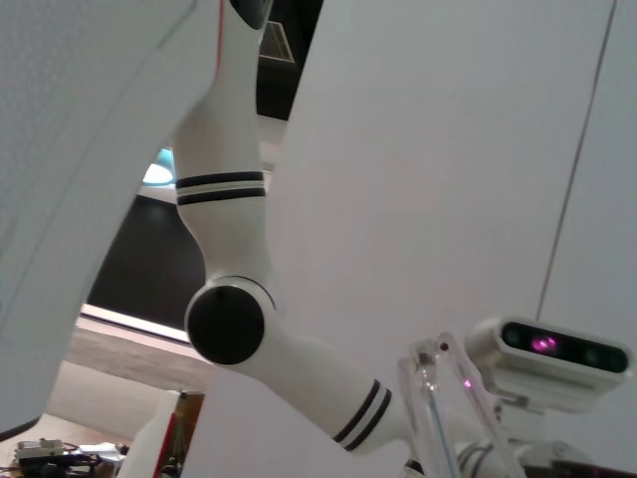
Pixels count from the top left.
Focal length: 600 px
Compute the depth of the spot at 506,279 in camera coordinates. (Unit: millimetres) 767
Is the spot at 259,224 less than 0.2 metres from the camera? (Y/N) N
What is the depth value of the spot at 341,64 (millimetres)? 886
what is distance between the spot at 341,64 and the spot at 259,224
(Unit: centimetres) 47.7
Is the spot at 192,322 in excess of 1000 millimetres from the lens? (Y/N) N
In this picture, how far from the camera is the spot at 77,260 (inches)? 13.2
